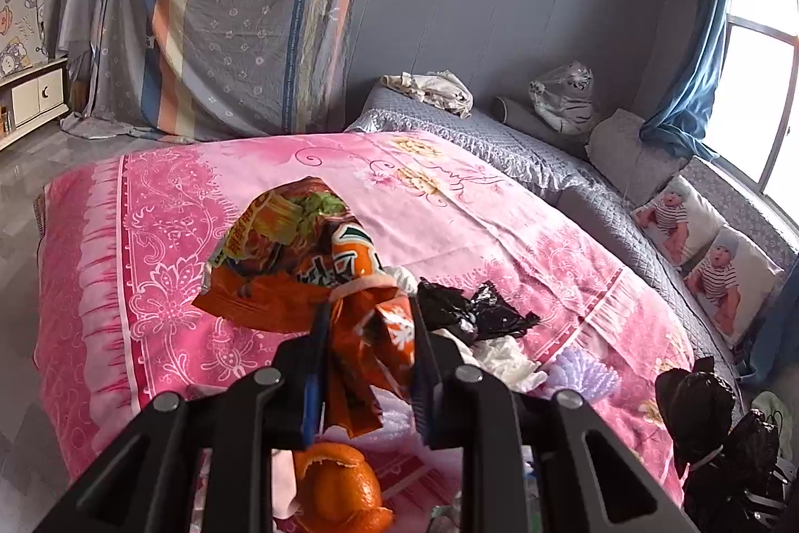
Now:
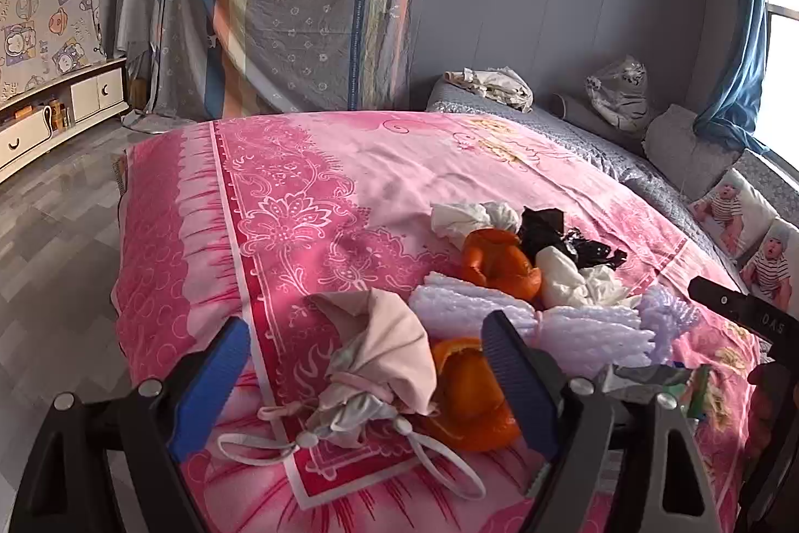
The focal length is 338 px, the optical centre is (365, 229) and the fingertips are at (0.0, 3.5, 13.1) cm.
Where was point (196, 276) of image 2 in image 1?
[93, 361]
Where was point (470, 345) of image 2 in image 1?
[329, 458]
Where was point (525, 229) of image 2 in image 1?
[418, 305]
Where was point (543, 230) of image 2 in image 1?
[436, 308]
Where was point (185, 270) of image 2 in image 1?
[84, 353]
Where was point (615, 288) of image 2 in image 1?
[518, 365]
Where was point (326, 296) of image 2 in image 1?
[202, 389]
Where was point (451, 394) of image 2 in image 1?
[315, 496]
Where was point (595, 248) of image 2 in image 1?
[500, 318]
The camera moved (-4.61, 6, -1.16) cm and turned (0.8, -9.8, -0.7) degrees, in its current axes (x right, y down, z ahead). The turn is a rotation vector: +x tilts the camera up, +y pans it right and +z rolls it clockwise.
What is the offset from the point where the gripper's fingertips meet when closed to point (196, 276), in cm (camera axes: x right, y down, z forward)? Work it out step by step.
Match in image 1: (93, 361)
Lens distortion: too large to triangulate
Depth ≈ 20.0 cm
Right of the camera ≈ -11.1 cm
Down from the camera ≈ 3.1 cm
From the fingertips = (right, down, depth) - fingertips = (-11.1, 3.1, 20.0) - (0.0, 3.5, 13.1) = (-11.1, -0.4, 6.9) cm
Would the fingertips close on that exact spot? no
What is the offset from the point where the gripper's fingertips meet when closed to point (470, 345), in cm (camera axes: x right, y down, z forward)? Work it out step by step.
Match in image 1: (329, 458)
Lens distortion: too large to triangulate
Depth ≈ 15.3 cm
Right of the camera ≈ 5.1 cm
Down from the camera ≈ 5.7 cm
From the fingertips = (right, down, depth) - fingertips = (5.1, 5.7, 15.3) - (0.0, 3.5, 13.1) = (5.1, 2.2, 2.2) cm
Would the fingertips close on that exact spot? no
